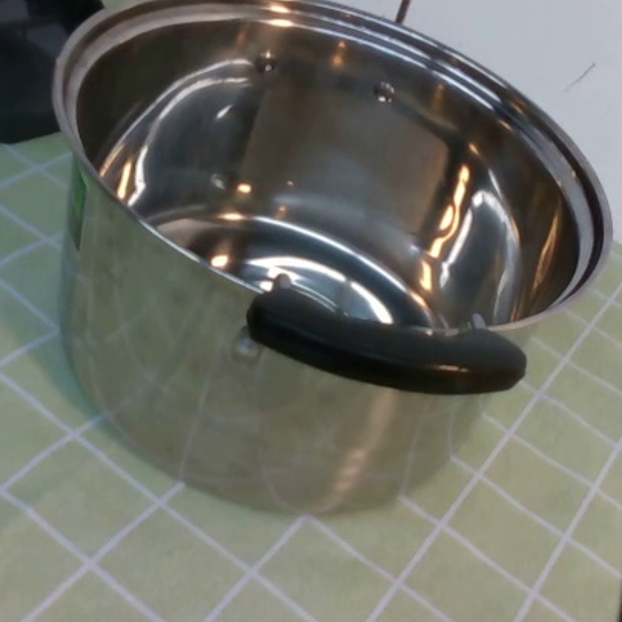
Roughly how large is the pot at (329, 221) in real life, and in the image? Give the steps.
Real span: about 21.7 cm
Edges: (63, 258), (611, 239)
Span in the image = sqrt((611 - 63)^2 + (258 - 239)^2) = 548 px
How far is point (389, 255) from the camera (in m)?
0.525
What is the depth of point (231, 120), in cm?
47.8
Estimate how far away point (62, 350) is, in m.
0.425
